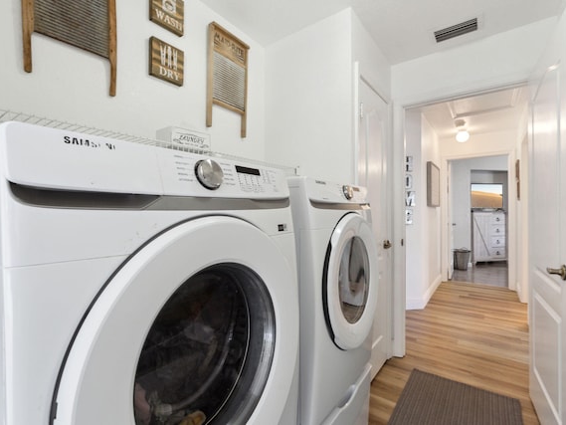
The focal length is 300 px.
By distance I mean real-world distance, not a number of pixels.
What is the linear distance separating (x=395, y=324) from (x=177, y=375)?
2121 millimetres

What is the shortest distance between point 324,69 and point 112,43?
1.20 metres

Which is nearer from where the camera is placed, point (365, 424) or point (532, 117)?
point (365, 424)

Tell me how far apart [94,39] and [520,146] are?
4.58m

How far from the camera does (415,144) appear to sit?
141 inches

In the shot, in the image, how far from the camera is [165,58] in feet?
4.95

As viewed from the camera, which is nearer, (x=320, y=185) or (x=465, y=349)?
(x=320, y=185)

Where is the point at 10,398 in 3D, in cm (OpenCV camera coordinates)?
(-35, 24, 37)

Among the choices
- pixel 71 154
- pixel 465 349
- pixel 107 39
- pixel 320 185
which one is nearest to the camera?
pixel 71 154

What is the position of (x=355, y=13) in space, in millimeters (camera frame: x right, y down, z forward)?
(446, -1227, 1834)

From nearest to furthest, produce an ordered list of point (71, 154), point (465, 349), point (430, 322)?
1. point (71, 154)
2. point (465, 349)
3. point (430, 322)

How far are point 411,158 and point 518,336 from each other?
2044 millimetres

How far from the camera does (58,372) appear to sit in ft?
1.32

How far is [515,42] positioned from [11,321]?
2793mm

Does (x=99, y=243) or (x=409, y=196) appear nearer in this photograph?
(x=99, y=243)

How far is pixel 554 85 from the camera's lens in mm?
1373

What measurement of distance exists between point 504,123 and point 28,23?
4.93 meters

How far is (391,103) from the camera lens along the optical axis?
2.44m

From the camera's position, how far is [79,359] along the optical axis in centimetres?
40

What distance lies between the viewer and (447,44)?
7.09 feet

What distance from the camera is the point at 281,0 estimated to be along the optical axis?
1.72m

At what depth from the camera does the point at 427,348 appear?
2.50m

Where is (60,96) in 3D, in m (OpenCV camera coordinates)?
(-0.91, -0.47, 1.18)
